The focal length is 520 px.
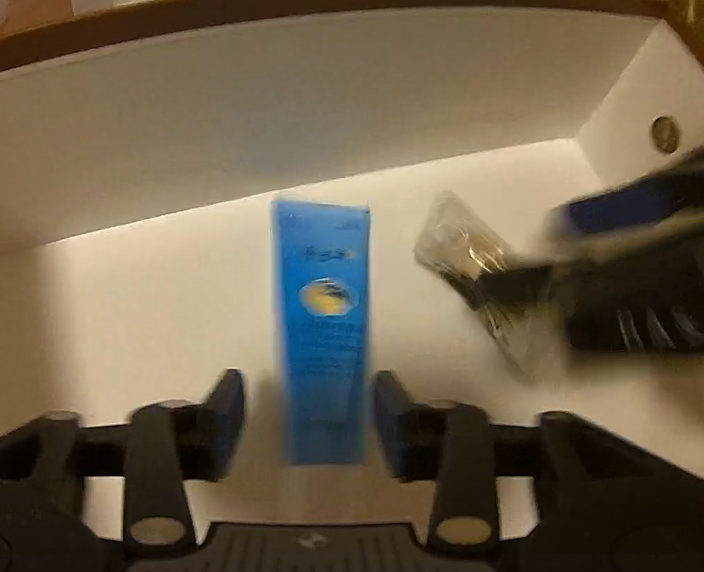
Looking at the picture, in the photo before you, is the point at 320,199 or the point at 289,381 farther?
the point at 320,199

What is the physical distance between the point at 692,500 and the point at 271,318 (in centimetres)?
17.5

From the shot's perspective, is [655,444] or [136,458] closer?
[136,458]

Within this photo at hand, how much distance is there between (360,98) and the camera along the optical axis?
0.195 m

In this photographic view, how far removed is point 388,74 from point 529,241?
0.393ft

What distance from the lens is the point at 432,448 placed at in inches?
3.99

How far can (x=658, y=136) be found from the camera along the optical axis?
0.238m

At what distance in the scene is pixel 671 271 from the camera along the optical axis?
0.114m

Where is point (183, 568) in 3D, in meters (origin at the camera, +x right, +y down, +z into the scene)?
(-0.019, 0.034, 0.054)

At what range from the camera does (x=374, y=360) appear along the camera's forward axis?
8.50 inches

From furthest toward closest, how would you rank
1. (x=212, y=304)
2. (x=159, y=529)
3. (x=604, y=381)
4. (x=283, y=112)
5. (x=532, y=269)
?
(x=604, y=381), (x=212, y=304), (x=283, y=112), (x=532, y=269), (x=159, y=529)

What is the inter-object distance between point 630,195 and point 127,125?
19.9cm

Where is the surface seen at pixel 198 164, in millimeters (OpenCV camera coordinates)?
(-61, -48, 197)

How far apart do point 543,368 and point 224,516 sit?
153 millimetres

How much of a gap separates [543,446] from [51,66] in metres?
0.156

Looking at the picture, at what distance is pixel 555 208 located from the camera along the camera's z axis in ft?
0.885

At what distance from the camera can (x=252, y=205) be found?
0.232m

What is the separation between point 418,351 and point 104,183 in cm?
14.6

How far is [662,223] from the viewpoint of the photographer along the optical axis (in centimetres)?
19.4

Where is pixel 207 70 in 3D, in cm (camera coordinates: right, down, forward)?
(-4.5, -6.9, 15.3)

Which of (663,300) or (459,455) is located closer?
(459,455)

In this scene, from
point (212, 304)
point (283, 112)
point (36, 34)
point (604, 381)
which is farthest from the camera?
point (604, 381)

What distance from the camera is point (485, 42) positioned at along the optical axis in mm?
187
